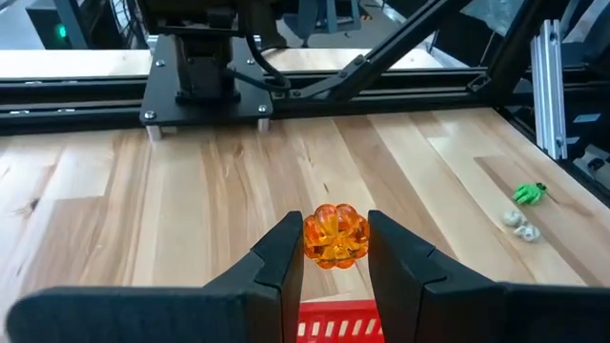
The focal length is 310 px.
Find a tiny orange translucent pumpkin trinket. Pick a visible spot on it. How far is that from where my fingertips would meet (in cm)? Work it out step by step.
Where the fingertips would meet: pixel (335, 227), depth ≈ 11.0 cm
Tiny orange translucent pumpkin trinket: pixel (335, 228), depth ≈ 10.4 cm
Ahead = object depth - fingertip depth = 10.4 - 11.0 = -0.6 cm
Right of the fingertips ≈ 0.0 cm
Down from the fingertips ≈ -0.1 cm
Straight-line distance = √(ahead² + right² + down²) = √((-0.6)² + 0.0² + (-0.1)²) = 0.6 cm
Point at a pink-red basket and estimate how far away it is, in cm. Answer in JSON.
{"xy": [335, 322], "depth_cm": 14.9}
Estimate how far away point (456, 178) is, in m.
0.305
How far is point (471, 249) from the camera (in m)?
0.246
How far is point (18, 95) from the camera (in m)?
0.310
